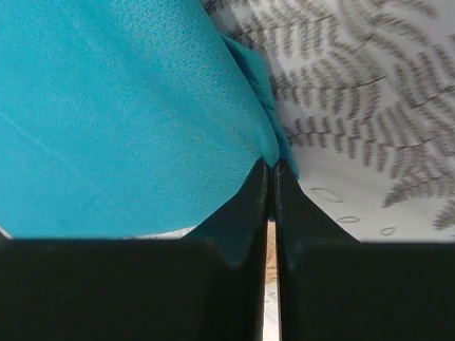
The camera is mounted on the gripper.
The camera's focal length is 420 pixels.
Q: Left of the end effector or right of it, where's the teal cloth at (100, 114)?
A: Left.
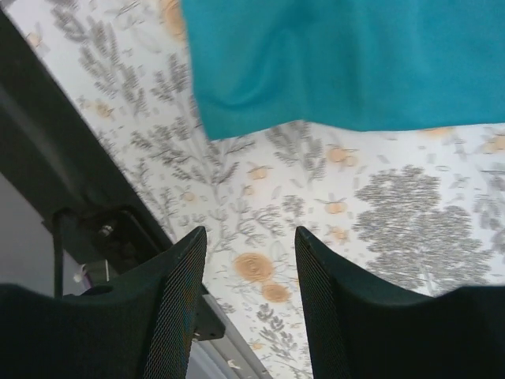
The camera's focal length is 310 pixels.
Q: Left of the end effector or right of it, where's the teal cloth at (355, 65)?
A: Right.
